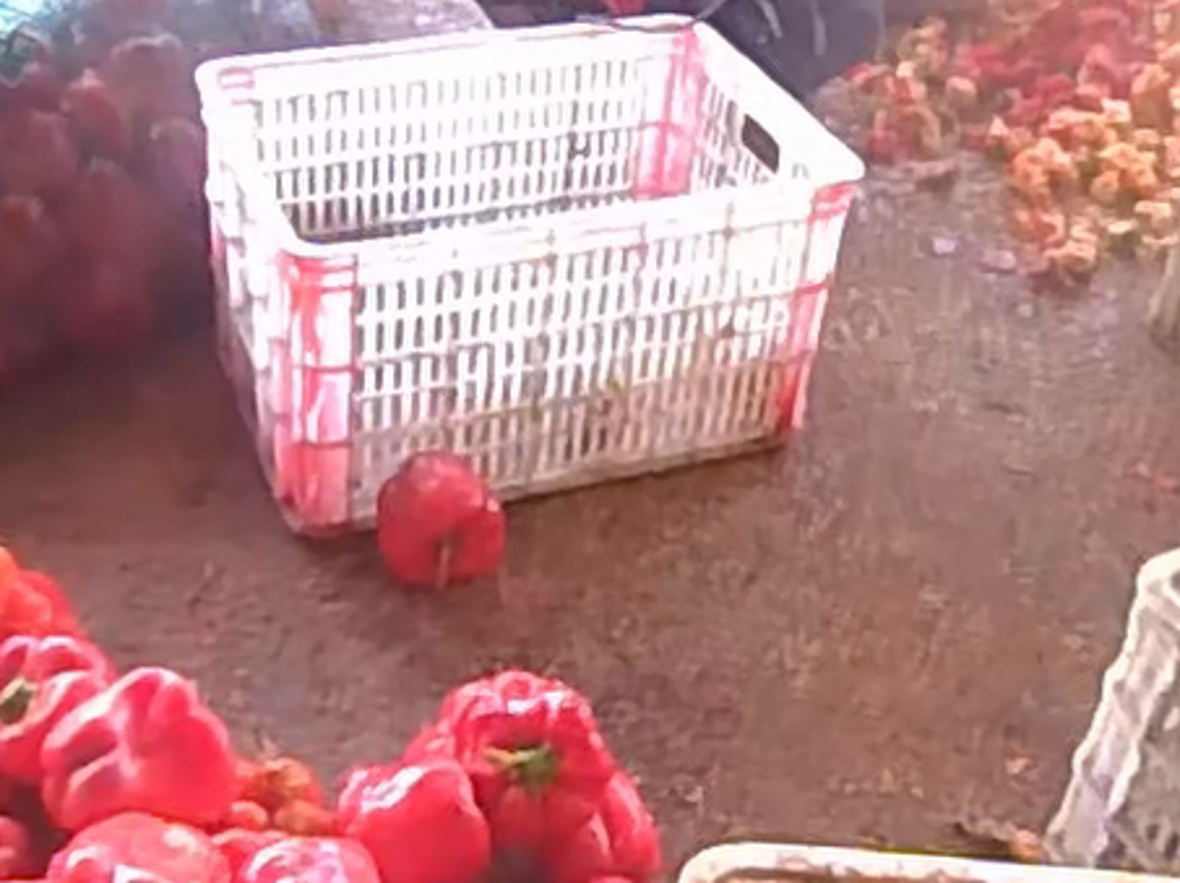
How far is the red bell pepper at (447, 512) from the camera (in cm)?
133.9
